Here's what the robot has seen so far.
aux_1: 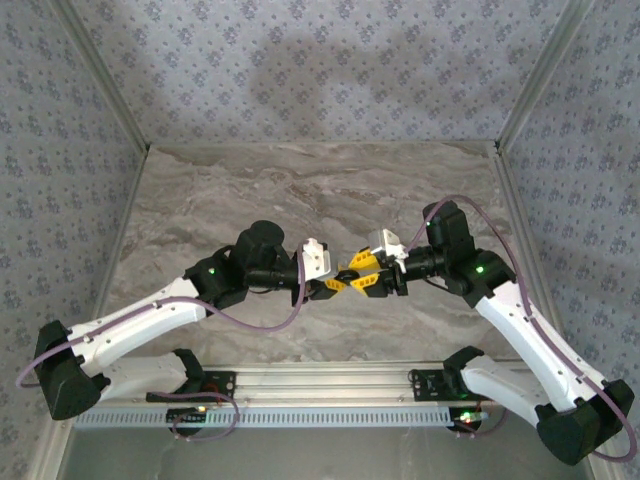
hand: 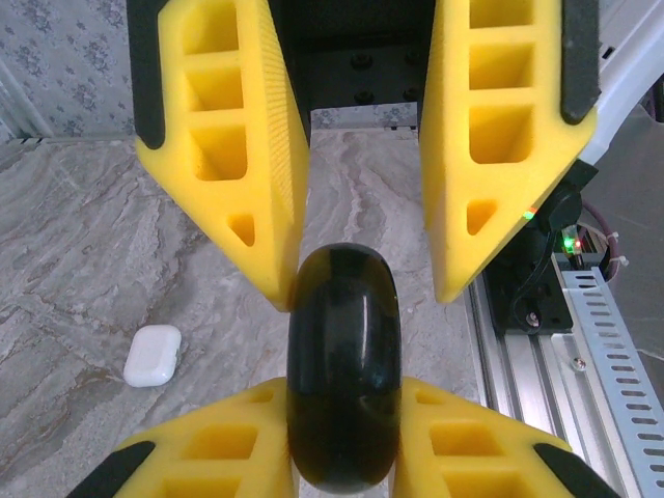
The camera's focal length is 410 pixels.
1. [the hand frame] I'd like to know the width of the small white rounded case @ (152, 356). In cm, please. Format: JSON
{"value_cm": 4.6}
